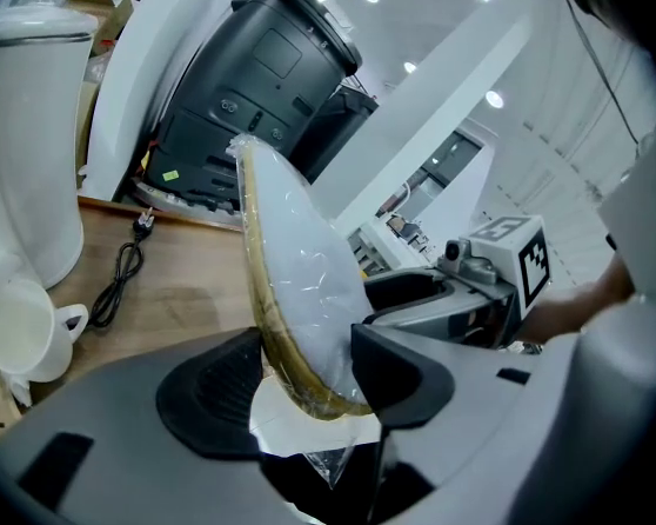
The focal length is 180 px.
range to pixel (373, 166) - 23.6 in
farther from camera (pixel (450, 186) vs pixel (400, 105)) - pixel (450, 186)
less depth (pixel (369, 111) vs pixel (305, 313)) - pixel (305, 313)
